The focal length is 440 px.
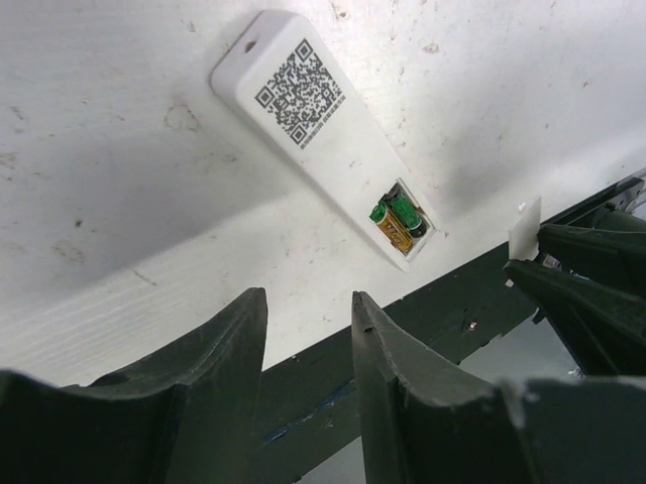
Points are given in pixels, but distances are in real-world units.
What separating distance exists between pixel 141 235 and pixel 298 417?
17.7 cm

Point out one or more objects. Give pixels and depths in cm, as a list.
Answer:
- remote control (321, 131): 16.1 cm

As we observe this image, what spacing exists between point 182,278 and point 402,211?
0.11 metres

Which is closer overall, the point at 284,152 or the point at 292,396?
the point at 284,152

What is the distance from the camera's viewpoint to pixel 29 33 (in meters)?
0.11

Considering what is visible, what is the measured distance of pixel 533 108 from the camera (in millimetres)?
282

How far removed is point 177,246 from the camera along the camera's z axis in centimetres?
17.1

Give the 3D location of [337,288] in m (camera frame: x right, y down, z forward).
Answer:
(0.008, 0.027, 0.247)

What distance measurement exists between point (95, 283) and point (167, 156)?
5.3cm

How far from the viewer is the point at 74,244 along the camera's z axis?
0.15 m

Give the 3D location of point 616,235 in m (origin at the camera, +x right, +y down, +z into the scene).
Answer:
(0.137, -0.003, 0.202)

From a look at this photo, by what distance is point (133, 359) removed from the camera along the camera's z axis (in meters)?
0.18

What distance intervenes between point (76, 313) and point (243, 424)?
87 mm

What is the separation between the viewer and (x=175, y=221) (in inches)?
6.53

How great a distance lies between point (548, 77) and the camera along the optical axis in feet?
0.91

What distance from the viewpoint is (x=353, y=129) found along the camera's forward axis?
170mm

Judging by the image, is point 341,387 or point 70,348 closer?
point 70,348

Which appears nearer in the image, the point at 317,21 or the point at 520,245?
the point at 317,21
